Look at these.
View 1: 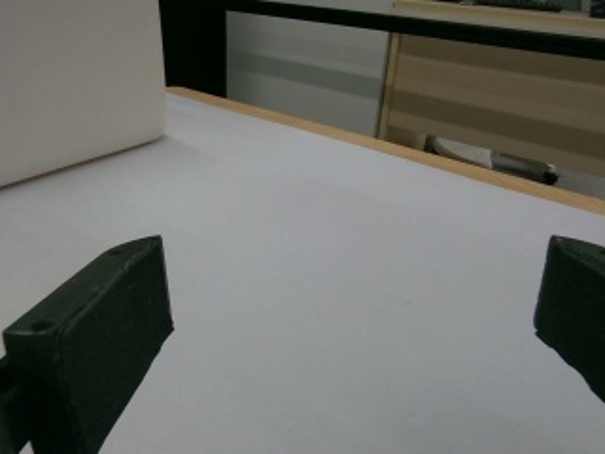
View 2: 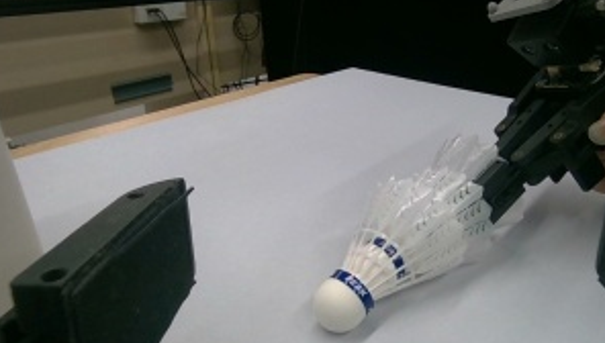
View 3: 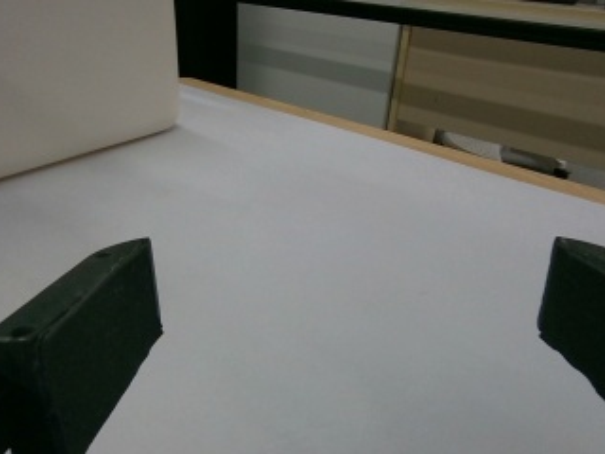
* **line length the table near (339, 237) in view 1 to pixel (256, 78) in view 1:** 162.1 cm
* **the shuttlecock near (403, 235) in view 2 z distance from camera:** 22.9 cm
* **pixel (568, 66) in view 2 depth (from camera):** 24.1 cm
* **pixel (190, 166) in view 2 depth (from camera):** 40.2 cm
